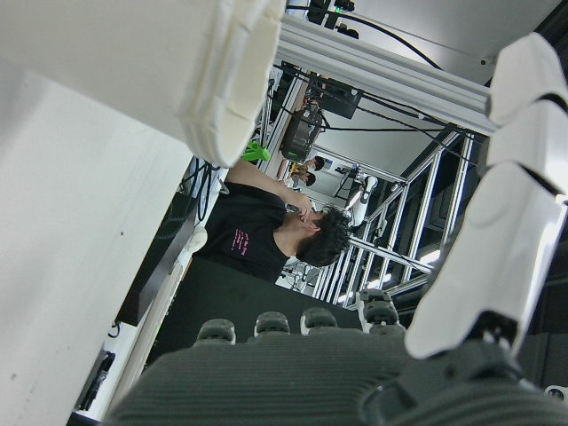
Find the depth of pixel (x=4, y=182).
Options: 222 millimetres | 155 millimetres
222 millimetres
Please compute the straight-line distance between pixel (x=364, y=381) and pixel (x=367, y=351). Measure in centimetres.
0.9 centimetres.
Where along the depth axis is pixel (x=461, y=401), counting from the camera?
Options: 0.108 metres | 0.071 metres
0.071 metres
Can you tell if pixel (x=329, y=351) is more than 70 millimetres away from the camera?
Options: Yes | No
Yes
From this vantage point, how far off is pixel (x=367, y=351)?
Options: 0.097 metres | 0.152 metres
0.097 metres
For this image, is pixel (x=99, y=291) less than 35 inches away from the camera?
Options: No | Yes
Yes
